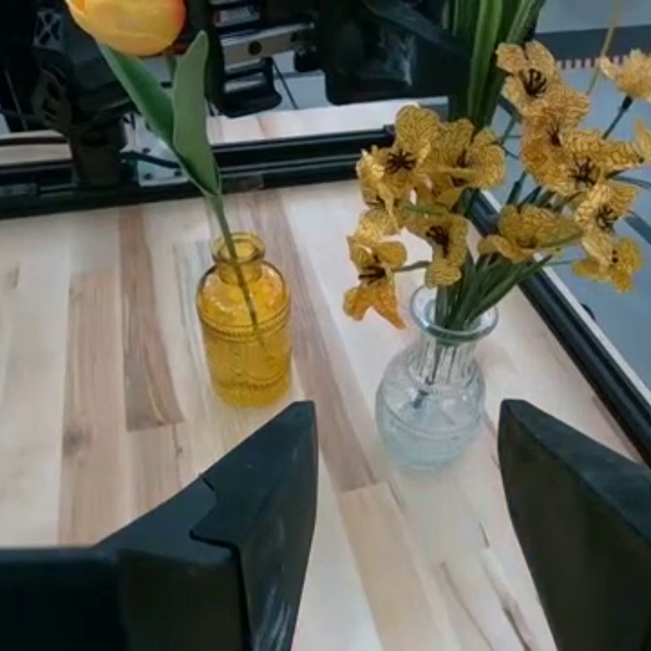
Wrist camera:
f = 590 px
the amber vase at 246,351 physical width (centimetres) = 5.9
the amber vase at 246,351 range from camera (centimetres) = 40.2
